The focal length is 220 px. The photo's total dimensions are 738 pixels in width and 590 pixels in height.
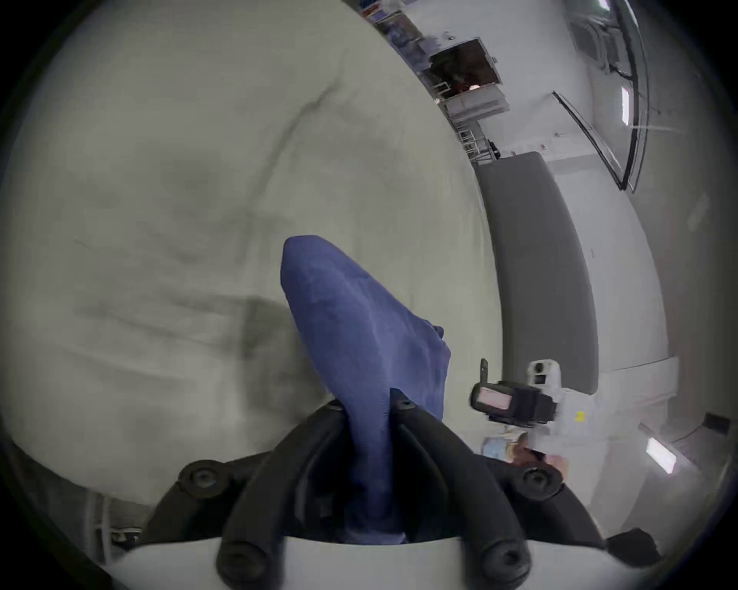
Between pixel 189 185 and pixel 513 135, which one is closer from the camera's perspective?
pixel 189 185

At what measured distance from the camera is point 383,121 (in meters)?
0.32

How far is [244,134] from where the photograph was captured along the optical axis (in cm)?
12.9

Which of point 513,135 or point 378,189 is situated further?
point 513,135

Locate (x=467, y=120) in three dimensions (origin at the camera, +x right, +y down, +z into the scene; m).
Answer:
(2.763, -4.949, 4.444)

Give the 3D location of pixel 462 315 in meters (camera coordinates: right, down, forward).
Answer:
(0.210, 0.046, 0.463)

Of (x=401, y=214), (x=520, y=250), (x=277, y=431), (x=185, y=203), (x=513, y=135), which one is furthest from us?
(x=513, y=135)

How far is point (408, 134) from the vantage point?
15.55 inches

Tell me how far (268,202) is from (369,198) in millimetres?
136

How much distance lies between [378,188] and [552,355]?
1025mm

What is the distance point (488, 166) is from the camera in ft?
3.86

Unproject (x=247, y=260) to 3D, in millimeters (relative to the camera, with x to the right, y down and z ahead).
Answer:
(-84, -24, 134)

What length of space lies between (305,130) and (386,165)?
0.486 ft

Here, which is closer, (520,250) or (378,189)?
(378,189)

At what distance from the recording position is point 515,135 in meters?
5.05

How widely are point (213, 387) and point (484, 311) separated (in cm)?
74.1

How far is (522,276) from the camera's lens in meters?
0.92

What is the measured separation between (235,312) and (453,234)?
49.9 centimetres

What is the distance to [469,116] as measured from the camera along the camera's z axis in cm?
423.8

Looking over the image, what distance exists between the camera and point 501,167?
1109 mm

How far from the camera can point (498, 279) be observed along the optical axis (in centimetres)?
100.2

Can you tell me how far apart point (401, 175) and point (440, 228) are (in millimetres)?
150

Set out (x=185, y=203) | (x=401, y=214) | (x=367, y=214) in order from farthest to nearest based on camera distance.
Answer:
1. (x=401, y=214)
2. (x=367, y=214)
3. (x=185, y=203)
